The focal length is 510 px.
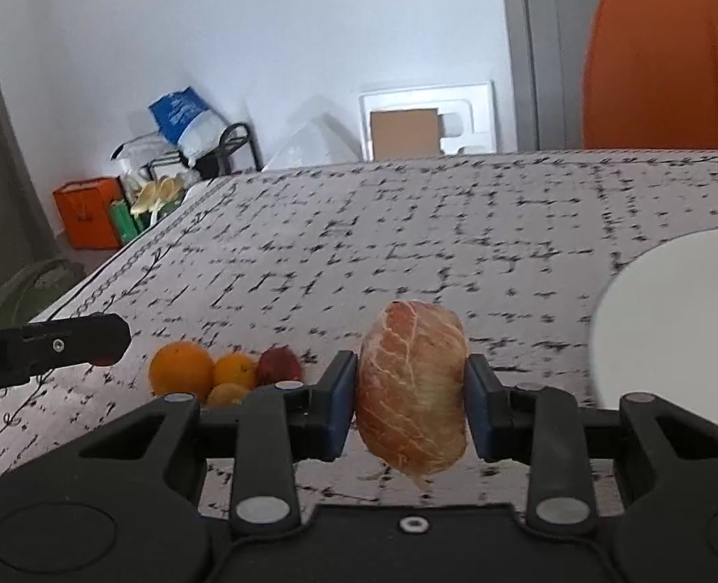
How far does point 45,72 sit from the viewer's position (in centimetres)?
206.7

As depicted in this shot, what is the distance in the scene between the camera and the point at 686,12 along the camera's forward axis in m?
0.551

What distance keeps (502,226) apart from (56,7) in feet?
8.177

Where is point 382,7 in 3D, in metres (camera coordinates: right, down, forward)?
(0.060, -0.944, 1.520)

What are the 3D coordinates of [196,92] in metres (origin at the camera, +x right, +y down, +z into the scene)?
(-0.693, -0.804, 1.925)

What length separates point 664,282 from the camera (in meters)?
0.231

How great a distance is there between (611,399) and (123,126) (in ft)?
7.967

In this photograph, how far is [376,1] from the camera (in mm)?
1510

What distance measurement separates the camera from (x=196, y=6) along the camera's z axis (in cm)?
170.0

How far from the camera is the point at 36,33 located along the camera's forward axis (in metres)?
1.945

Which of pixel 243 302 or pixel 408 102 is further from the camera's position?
pixel 408 102

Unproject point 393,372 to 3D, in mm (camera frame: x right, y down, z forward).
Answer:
(8, 20, 127)

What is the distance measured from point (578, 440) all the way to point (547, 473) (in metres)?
0.011

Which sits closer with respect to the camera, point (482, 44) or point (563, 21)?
point (563, 21)

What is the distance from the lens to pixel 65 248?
8.219 feet

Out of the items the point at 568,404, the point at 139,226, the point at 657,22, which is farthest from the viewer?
the point at 139,226

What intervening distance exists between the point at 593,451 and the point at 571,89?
1682mm

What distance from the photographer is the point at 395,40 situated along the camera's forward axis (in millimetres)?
1577

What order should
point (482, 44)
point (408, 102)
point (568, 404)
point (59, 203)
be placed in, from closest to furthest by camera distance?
1. point (568, 404)
2. point (482, 44)
3. point (408, 102)
4. point (59, 203)

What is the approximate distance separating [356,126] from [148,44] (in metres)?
0.996

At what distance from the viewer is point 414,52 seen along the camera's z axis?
5.185 ft

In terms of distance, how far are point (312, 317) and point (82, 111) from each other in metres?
2.428
